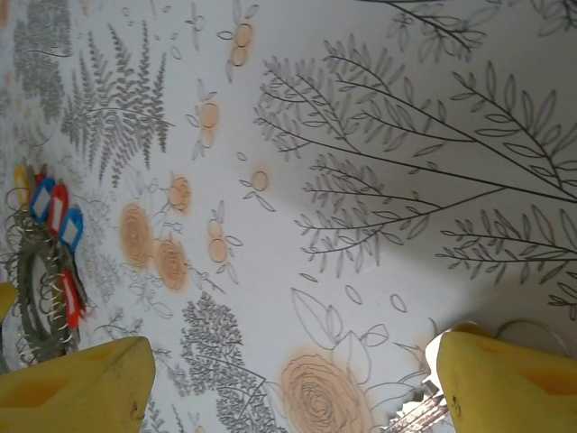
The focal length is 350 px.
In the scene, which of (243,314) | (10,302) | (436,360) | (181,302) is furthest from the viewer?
(10,302)

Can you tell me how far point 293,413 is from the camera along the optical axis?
0.141 metres

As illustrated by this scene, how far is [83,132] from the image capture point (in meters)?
0.252

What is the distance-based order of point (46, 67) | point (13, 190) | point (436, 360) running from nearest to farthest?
1. point (436, 360)
2. point (46, 67)
3. point (13, 190)

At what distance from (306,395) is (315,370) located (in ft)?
0.040

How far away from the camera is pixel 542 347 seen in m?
0.085

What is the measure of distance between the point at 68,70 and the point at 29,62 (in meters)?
0.098

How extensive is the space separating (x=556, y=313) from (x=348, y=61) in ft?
0.295

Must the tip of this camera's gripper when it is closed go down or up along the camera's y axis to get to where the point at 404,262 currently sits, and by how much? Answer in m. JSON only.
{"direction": "up", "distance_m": 0.022}

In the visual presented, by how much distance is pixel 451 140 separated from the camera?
0.094 meters

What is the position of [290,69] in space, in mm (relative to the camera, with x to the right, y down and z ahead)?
(0, -53, 127)

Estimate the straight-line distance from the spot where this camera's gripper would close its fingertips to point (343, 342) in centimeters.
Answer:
3.5

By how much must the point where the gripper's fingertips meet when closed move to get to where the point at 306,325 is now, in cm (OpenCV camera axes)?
(0.4, 0.5, 3.9)

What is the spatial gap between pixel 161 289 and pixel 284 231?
0.101 meters

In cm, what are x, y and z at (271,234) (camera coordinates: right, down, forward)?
(-0.8, 0.7, 14.0)

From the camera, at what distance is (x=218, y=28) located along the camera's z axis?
5.90 inches

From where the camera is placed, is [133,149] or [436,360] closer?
[436,360]

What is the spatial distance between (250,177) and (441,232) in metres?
0.078

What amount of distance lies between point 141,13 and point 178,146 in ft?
0.261

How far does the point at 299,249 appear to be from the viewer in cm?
13.1

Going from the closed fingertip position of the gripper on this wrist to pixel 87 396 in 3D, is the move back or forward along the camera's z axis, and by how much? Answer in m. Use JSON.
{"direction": "back", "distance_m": 0.029}

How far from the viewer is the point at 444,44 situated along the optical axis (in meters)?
0.093

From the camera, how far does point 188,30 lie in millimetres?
163

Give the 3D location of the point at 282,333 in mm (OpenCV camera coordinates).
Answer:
(-3, 47, 141)

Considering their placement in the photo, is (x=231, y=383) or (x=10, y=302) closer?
(x=231, y=383)

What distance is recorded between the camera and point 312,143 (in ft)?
0.405

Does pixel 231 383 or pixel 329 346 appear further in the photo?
pixel 231 383
